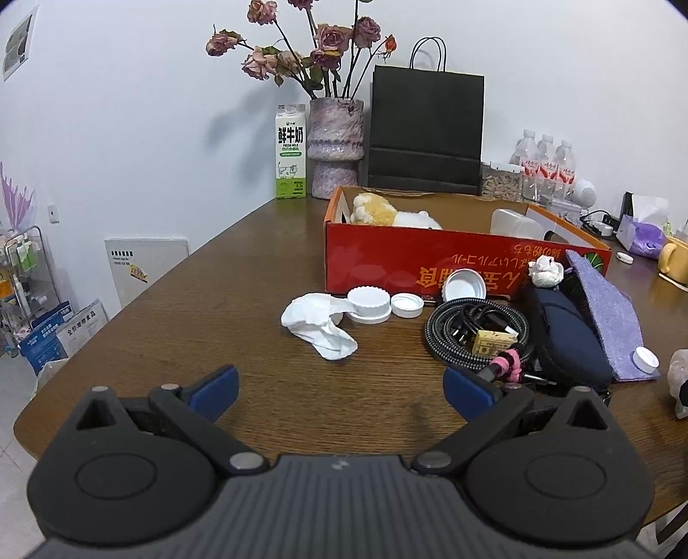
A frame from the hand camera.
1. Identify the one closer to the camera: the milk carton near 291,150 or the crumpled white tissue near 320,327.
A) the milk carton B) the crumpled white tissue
B
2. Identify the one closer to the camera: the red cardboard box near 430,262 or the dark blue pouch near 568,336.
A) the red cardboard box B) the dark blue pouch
B
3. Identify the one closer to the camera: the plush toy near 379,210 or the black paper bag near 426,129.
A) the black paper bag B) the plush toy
B
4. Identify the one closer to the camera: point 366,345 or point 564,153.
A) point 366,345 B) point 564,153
A
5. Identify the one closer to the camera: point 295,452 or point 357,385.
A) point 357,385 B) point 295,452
B
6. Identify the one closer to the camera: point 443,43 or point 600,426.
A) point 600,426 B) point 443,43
A
